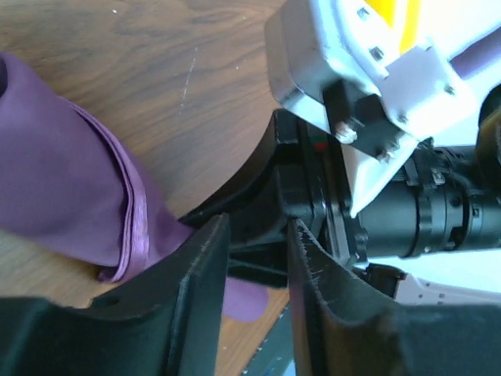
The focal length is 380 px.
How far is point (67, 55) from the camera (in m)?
0.17
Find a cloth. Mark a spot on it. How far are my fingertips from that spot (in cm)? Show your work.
Where the fingertips would meet: pixel (257, 223), depth ≈ 14.8 cm
Cloth: pixel (47, 174), depth ≈ 13.8 cm
Forward = object depth - fingertip depth = 13.8 - 14.8 = -1.0 cm
Right of the fingertips ≈ -7.6 cm
Down from the fingertips ≈ -1.9 cm
Distance = sqrt(forward^2 + right^2 + down^2) = sqrt((-1.0)^2 + (-7.6)^2 + (-1.9)^2) = 7.9 cm
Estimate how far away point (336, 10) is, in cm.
11.8
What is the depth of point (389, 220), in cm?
17.5
